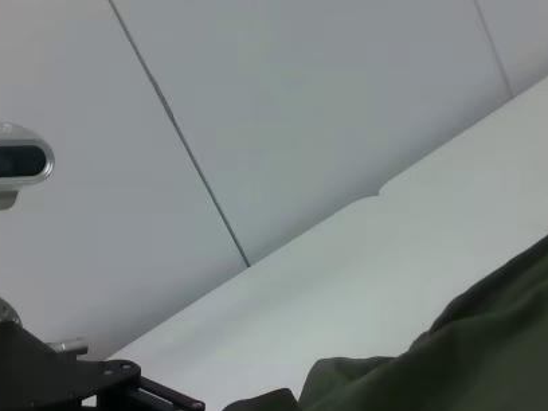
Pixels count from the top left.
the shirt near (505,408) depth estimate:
18.6 inches
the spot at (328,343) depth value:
25.4 inches
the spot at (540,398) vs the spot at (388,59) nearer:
The spot at (540,398)
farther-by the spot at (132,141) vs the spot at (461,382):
12.1 inches
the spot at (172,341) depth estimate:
30.9 inches
